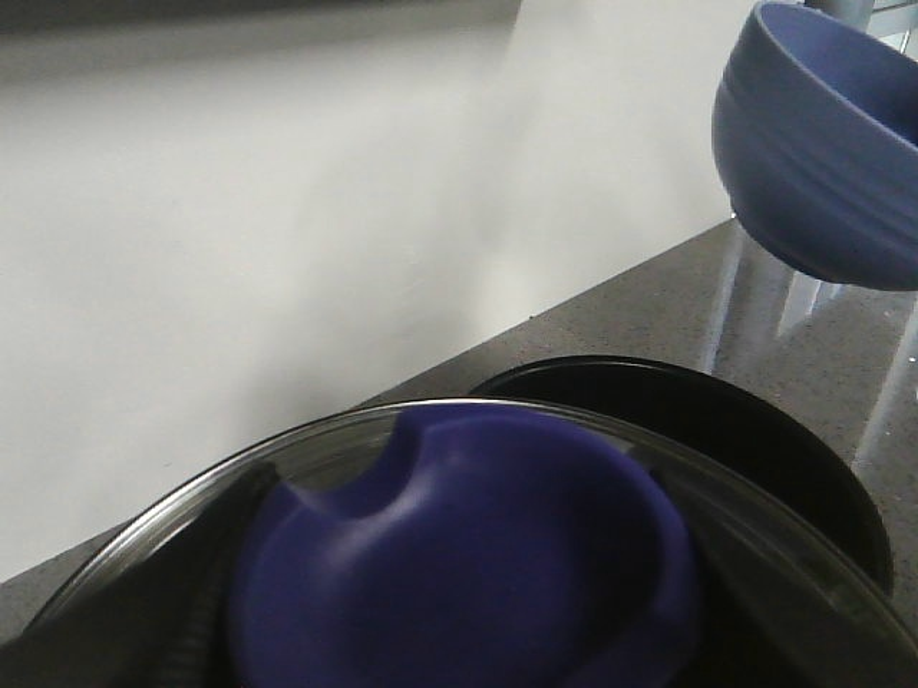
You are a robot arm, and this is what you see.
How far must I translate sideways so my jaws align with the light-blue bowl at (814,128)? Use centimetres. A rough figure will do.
13 to the right
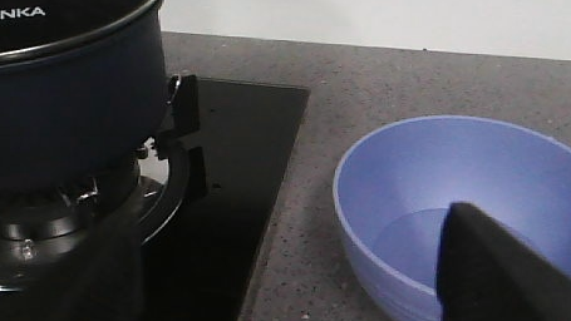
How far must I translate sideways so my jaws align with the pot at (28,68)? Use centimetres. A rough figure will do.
13 to the left
